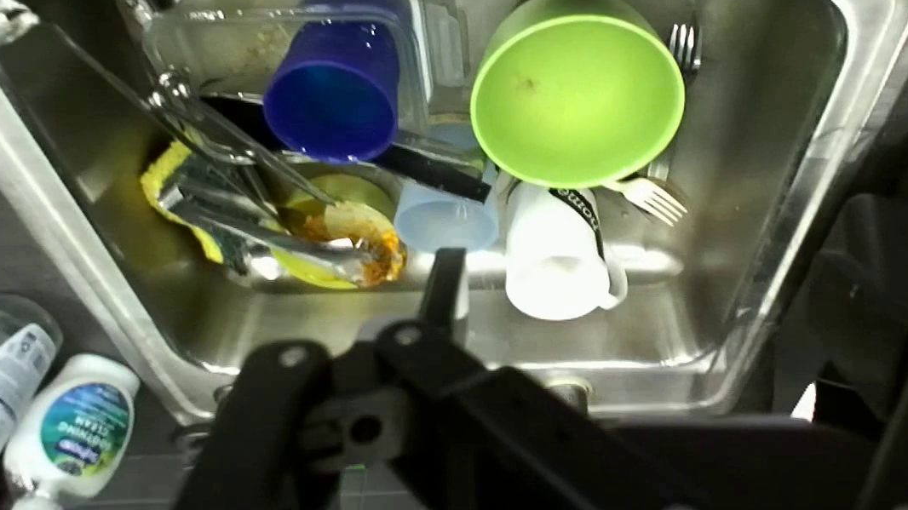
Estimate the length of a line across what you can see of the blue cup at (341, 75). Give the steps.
Actual span ≈ 7.3 cm
Edge pixels: (275, 71), (398, 80)
Span in pixels = √((398 - 275)² + (80 - 71)²) = 123 px
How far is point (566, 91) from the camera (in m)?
0.472
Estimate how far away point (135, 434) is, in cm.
59.9
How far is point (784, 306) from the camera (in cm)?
50.4
